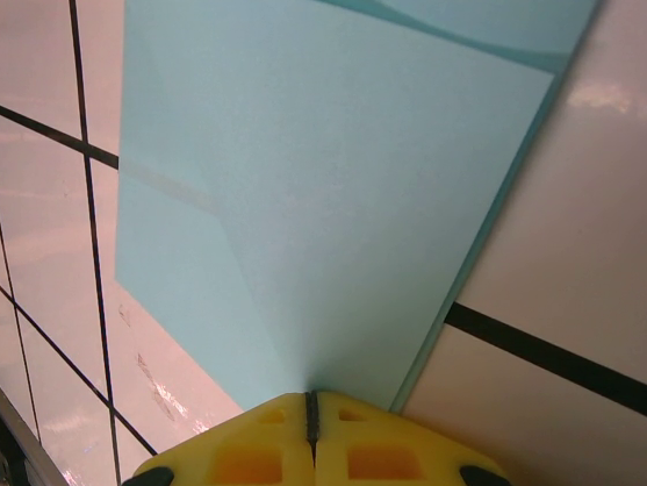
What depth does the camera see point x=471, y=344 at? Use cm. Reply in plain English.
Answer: In this image, the depth of point x=471, y=344 is roughly 6.9 centimeters.
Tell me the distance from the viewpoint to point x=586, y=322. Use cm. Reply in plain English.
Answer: Point x=586, y=322 appears at a camera distance of 5.8 centimeters.
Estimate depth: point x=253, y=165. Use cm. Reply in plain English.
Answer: In camera coordinates, point x=253, y=165 has a depth of 9.0 centimeters.
